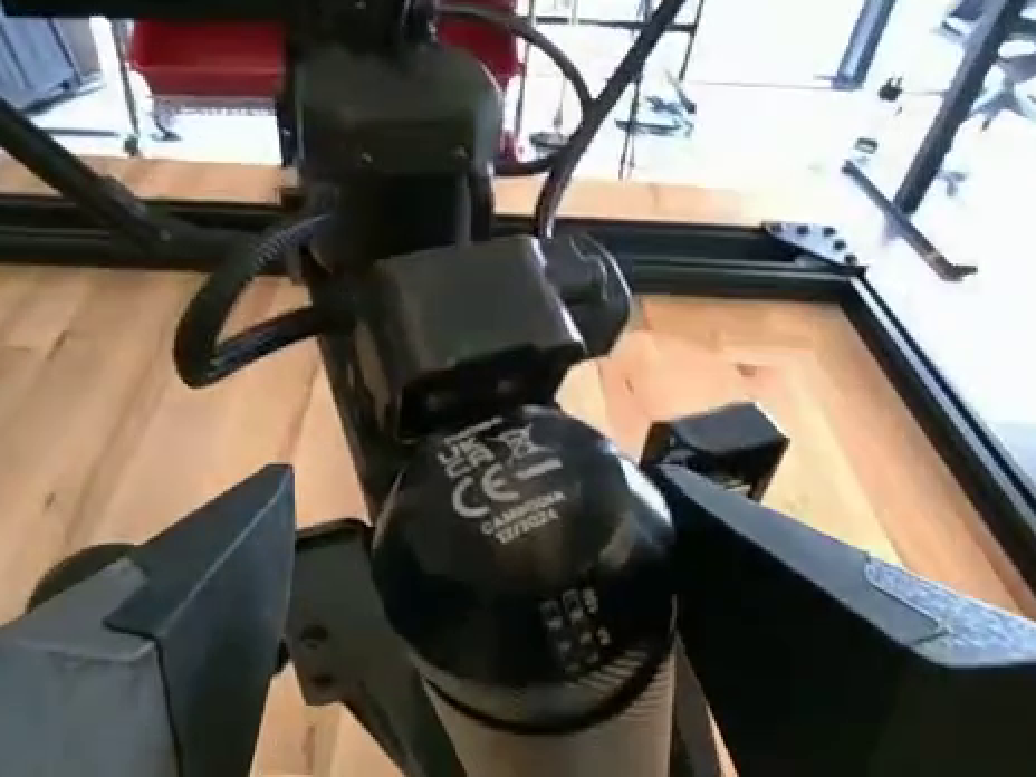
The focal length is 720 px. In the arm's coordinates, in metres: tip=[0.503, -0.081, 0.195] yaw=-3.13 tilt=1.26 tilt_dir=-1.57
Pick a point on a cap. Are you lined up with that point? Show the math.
Cap: pixel (541, 686)
Going straight down, the gripper lands at: (489, 497)
Error right in the image ≈ 0.003 m
Error up in the image ≈ -0.034 m
Image right, in the arm's axes = (cos(yaw), sin(yaw)) = (cos(-3.13), sin(-3.13)) = (-1.000, -0.012)
Image up, in the arm's axes = (-sin(yaw), cos(yaw)) = (0.012, -1.000)
Move = error right × image right + error up × image up = 0.003 × (-1.000, -0.012) + (-0.034) × (0.012, -1.000) = (-0.003, 0.034) m
New position = tip + move = (0.503, -0.081) + (-0.003, 0.034) = (0.500, -0.047) m
Distance to move = √((-0.003)² + 0.034²) = 0.034 m
Lined up (within 0.02 m)? 0.034 ≥ 0.02, so no
